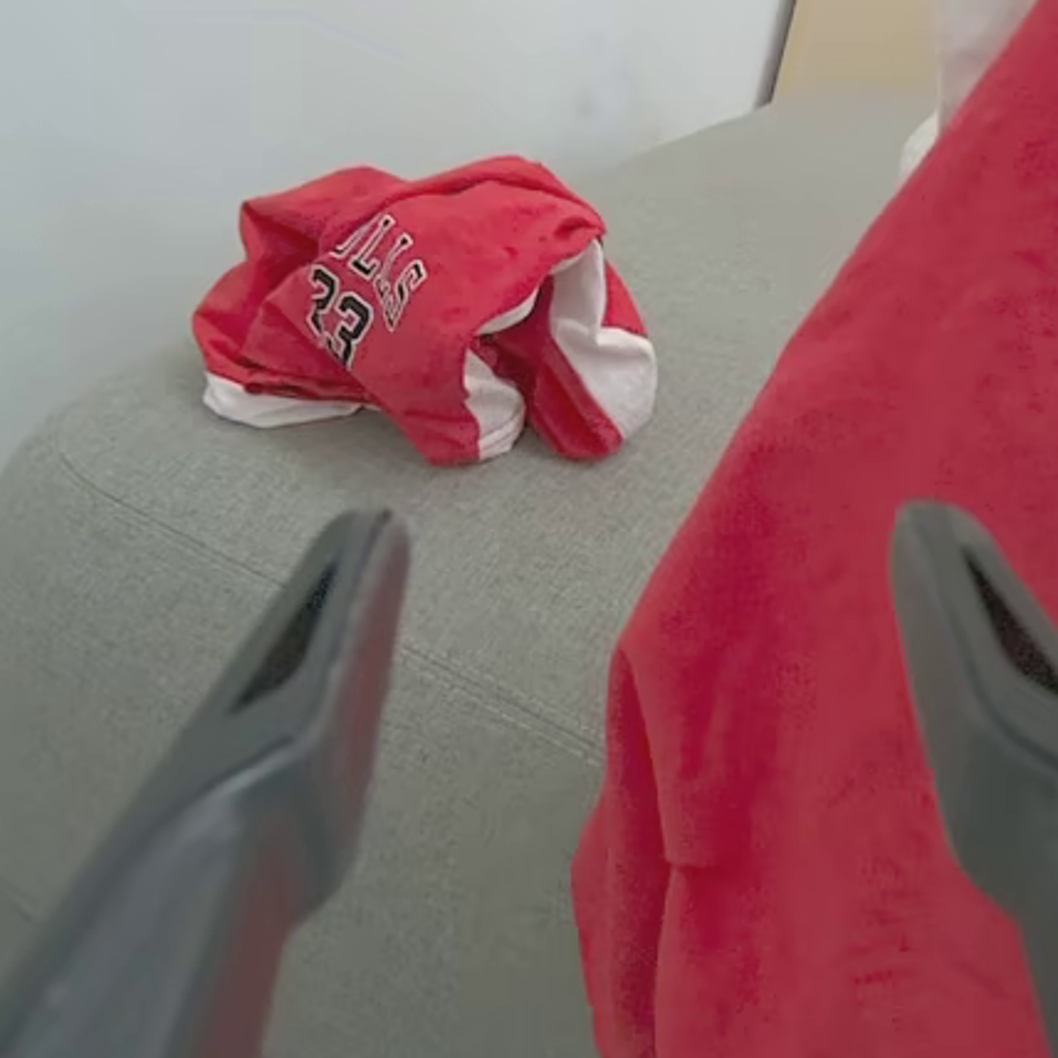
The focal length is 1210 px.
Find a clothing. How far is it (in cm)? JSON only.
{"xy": [426, 297], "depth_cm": 43.2}
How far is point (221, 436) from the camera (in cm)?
48.6
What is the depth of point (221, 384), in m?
0.49
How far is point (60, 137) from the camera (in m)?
0.72
